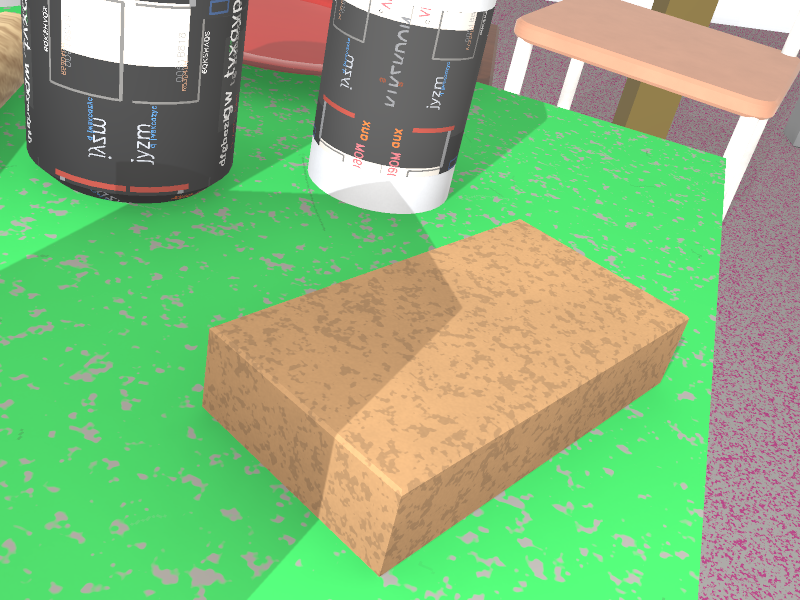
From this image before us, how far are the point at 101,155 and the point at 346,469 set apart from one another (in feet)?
0.48

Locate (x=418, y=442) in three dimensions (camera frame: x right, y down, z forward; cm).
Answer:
(0.4, 2.9, 17.7)

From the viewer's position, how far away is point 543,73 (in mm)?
2816

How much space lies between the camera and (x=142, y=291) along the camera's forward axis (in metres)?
0.24

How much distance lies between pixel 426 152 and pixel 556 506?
0.14 m

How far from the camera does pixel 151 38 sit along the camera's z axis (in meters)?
0.25

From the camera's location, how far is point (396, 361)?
0.651ft

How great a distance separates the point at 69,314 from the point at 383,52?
5.12 inches

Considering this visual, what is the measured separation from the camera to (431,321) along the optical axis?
8.47 inches

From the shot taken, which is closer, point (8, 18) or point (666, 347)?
point (666, 347)

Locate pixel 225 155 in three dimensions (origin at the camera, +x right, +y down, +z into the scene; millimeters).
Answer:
(-60, -49, 295)

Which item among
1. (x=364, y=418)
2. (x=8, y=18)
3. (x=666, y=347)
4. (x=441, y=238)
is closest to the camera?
(x=364, y=418)

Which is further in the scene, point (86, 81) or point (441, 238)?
point (441, 238)

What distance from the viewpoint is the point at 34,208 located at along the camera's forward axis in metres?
0.27

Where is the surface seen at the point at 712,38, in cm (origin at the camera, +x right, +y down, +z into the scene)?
(57.6, -48.2, 159.5)

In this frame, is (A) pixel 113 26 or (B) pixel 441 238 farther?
(B) pixel 441 238

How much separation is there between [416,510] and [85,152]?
164mm

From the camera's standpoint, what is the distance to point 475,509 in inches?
7.77

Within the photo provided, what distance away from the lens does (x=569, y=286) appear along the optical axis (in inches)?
9.60

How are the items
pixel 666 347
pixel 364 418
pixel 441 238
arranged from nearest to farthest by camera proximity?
1. pixel 364 418
2. pixel 666 347
3. pixel 441 238

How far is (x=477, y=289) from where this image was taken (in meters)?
0.23

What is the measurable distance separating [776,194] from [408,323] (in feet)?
7.65

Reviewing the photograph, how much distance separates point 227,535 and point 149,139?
5.48 inches
